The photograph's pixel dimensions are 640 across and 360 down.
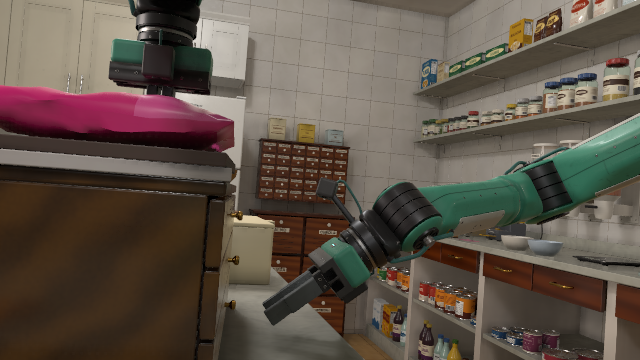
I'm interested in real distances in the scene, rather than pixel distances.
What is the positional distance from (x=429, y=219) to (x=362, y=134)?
134.94 inches

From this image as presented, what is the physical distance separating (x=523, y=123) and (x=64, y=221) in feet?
9.16

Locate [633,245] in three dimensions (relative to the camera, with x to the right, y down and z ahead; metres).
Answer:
(1.416, 0.296, 2.317)

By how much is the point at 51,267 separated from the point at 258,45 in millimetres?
3625

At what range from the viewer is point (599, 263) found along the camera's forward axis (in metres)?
1.90

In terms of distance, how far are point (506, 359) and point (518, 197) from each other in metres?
1.95

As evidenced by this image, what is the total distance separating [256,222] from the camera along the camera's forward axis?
1.01 metres

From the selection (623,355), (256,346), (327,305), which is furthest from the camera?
(327,305)

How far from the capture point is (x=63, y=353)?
383mm

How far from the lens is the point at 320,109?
3.95 meters

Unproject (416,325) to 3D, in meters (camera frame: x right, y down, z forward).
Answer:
(0.605, 0.912, 3.213)

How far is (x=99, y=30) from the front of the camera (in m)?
3.26

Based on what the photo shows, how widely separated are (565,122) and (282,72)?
6.676ft

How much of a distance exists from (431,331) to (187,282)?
3081mm

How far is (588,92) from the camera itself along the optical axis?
7.913 feet

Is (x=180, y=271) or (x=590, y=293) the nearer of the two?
(x=180, y=271)

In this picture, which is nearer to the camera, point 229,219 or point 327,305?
point 229,219

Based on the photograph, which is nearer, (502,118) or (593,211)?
(593,211)

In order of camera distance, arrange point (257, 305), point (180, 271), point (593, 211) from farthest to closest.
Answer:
1. point (593, 211)
2. point (257, 305)
3. point (180, 271)

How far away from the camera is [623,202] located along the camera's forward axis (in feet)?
7.81

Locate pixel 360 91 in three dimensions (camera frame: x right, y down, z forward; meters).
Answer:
(0.318, -0.696, 4.033)

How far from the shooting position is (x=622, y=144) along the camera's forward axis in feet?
2.52

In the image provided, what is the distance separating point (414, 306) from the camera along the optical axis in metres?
3.21
